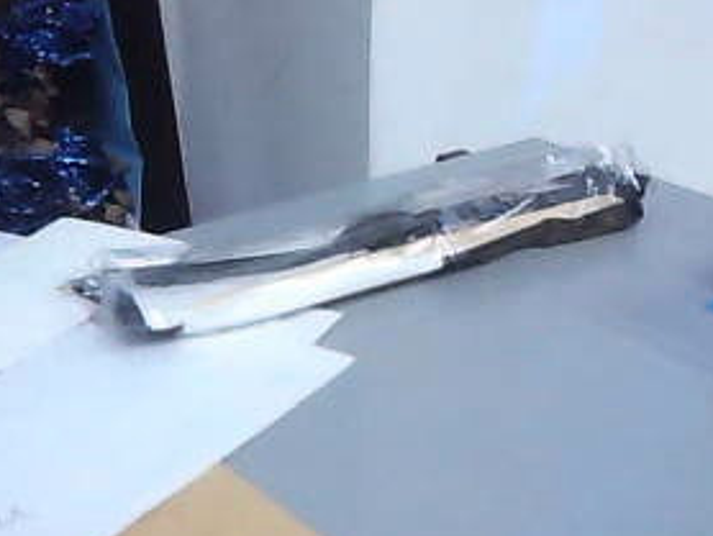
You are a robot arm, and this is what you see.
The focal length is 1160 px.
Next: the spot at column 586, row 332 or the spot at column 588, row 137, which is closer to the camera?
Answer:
the spot at column 586, row 332
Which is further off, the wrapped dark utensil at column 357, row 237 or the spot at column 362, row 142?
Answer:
the spot at column 362, row 142
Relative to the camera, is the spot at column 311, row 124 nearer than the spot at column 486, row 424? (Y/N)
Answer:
N
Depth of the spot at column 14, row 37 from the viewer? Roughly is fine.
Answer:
~56 cm
